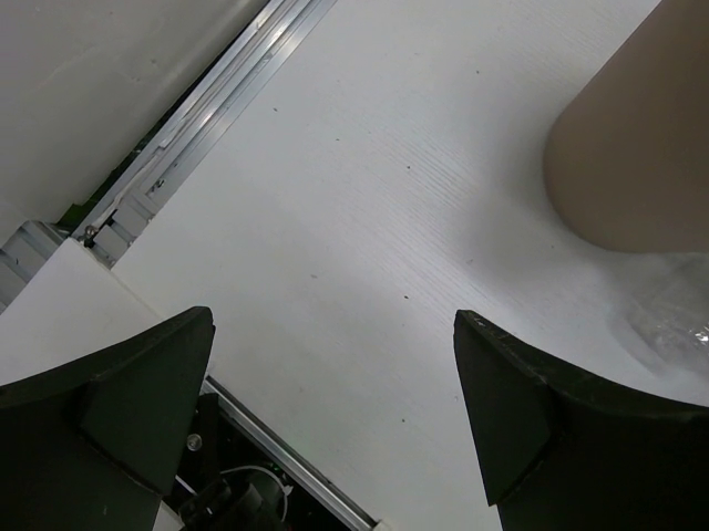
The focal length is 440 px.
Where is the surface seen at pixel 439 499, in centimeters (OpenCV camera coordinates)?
(8.5, 20.8, 39.1)

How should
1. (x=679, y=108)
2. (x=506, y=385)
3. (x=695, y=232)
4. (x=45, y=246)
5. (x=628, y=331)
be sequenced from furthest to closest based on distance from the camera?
(x=45, y=246) > (x=628, y=331) > (x=695, y=232) > (x=679, y=108) > (x=506, y=385)

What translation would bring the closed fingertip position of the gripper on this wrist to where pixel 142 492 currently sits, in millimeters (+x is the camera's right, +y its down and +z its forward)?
(-43, 36, -48)

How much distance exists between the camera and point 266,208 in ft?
1.348

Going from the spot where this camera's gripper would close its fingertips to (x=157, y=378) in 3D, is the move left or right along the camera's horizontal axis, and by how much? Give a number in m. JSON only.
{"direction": "left", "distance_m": 0.042}

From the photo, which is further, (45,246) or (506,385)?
(45,246)

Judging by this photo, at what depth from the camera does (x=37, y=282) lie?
0.415m

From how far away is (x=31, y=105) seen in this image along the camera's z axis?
327 millimetres

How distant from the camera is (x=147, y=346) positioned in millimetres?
104

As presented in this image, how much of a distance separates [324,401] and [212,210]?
208 mm

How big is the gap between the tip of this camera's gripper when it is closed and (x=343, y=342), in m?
0.257

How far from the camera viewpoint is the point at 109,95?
385 millimetres

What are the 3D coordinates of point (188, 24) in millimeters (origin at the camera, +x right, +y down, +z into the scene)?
(-146, -228, 400)

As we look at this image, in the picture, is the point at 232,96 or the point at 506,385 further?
the point at 232,96

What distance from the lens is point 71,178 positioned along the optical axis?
42.6cm

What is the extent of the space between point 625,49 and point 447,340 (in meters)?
0.252

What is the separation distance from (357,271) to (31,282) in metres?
0.314

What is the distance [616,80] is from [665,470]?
286mm

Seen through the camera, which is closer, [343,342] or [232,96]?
[343,342]

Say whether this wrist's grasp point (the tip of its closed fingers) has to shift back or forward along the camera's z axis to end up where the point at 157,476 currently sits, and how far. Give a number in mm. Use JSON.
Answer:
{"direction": "back", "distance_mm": 41}

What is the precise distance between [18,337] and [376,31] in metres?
0.453

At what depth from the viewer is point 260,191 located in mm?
412

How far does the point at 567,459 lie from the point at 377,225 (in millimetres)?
339

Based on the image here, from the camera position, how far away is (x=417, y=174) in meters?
0.403

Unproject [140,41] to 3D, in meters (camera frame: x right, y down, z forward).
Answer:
(-0.176, -0.196, 0.368)

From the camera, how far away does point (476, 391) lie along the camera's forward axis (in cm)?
12.3

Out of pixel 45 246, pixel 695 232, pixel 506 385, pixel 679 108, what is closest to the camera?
pixel 506 385
